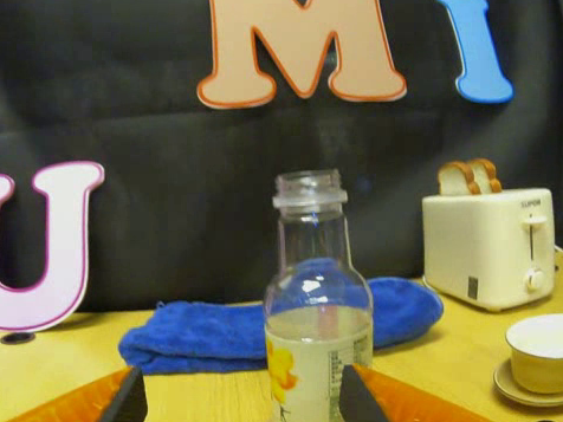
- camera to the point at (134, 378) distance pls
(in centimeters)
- 12.4cm
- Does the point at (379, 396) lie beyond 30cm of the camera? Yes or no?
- no
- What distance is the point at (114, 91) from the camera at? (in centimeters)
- 49.3cm
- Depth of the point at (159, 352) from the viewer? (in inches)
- 12.6in
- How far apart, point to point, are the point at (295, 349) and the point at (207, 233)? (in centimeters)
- 40.1cm
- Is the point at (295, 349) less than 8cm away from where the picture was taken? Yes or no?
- no
